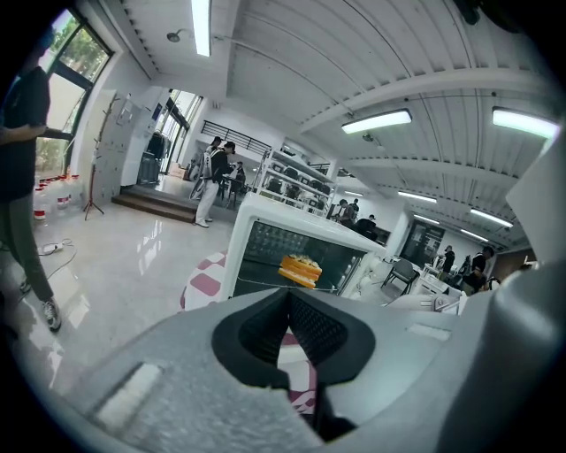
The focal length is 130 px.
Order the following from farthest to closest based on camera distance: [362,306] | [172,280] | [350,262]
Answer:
[172,280] → [350,262] → [362,306]

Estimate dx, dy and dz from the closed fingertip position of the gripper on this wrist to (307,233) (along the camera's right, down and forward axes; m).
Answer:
(0.037, -0.032, 0.148)

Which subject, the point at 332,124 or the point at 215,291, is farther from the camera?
the point at 332,124

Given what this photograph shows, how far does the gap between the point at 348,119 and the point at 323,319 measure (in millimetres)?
3031

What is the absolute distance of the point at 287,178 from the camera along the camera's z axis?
9.304ft

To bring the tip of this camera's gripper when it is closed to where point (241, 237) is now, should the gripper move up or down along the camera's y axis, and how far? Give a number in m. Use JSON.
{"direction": "up", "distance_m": 0.027}

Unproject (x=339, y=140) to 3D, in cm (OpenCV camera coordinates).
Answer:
(137.5, -206.4, 290.9)

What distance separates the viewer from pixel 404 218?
388.1 cm

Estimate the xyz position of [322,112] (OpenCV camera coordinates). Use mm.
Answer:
(767, -2219, 2199)

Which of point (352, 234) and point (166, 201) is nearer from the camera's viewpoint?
point (352, 234)

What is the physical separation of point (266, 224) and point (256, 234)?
26.7 cm

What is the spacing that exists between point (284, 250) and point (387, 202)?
529.9 centimetres

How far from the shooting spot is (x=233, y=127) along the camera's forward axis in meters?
4.150

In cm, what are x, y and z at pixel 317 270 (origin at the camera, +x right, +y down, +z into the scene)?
(8.9, 12.8, 33.6)

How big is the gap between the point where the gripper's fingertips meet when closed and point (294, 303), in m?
0.020

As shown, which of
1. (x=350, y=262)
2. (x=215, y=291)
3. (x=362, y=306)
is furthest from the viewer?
(x=350, y=262)

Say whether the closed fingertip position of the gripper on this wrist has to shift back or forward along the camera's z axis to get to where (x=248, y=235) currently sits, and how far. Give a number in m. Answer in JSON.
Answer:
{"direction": "forward", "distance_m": 0.120}

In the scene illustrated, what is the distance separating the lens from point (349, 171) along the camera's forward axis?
3.841 metres

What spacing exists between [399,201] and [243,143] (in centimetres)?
590.1

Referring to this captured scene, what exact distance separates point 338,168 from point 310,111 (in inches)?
73.14

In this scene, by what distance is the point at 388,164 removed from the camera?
2679 millimetres

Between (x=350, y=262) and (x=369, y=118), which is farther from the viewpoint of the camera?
(x=369, y=118)

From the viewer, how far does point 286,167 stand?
112.44 inches

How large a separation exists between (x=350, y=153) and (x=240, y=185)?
128.11 inches

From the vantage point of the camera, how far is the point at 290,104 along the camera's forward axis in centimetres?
226.5

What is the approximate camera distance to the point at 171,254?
125.2cm

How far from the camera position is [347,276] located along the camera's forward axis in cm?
36.6
